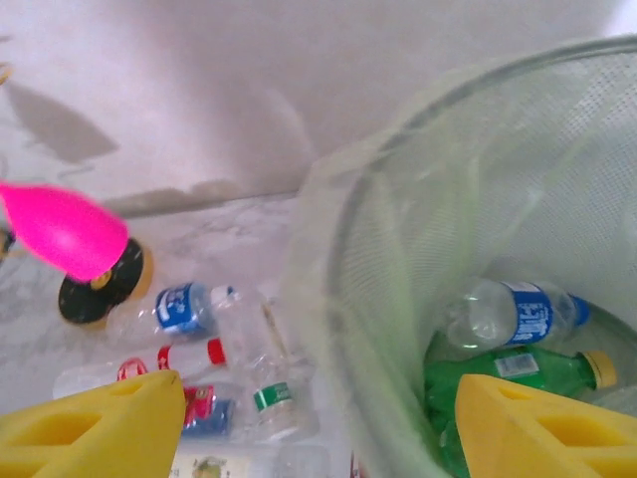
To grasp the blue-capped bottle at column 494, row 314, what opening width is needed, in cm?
5.3 cm
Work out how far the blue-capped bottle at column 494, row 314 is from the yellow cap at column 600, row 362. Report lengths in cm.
10.7 cm
